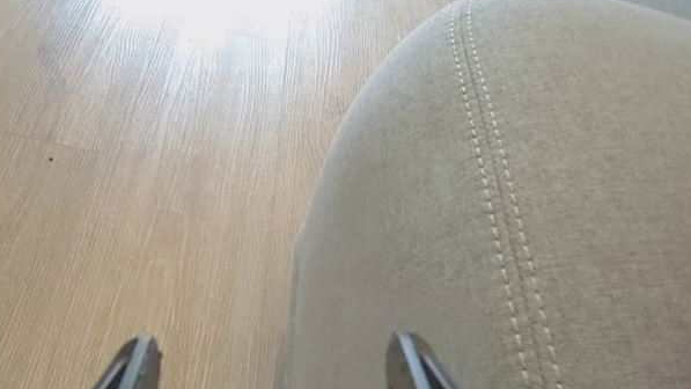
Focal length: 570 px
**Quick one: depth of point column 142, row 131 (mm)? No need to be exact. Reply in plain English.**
702 millimetres or so.

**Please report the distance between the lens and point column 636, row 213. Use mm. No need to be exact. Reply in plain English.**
Around 222 millimetres.

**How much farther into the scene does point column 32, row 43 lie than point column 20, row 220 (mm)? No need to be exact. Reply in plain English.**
208 millimetres more distance.

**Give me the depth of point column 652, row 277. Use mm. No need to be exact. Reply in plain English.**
199 millimetres from the camera.

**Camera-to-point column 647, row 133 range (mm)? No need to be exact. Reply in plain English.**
It's about 259 millimetres away.

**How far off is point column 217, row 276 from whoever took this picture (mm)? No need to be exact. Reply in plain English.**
Estimated at 580 millimetres.

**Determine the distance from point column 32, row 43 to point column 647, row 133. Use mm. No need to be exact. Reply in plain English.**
Best guess: 773 millimetres.

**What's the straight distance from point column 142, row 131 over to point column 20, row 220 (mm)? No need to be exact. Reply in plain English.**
198 millimetres or so.

